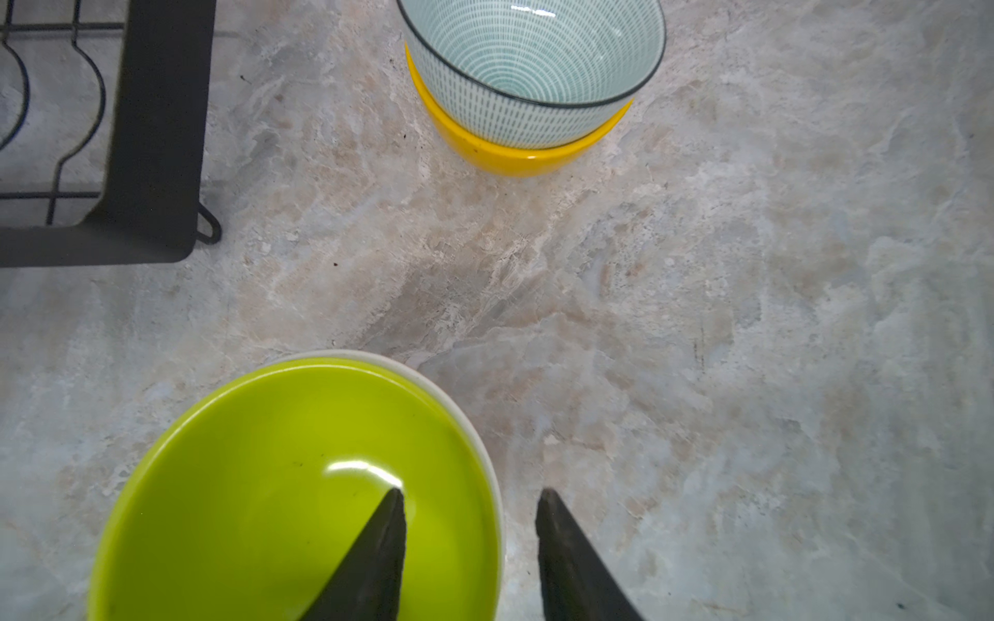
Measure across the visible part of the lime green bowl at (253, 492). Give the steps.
Real span ~ 11.2 cm
Opposite edges: (126, 485), (497, 485)
Span in pixels = 497 - 126 = 371 px
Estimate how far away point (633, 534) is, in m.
0.19
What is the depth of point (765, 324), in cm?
21.4
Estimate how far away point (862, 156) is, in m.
0.23
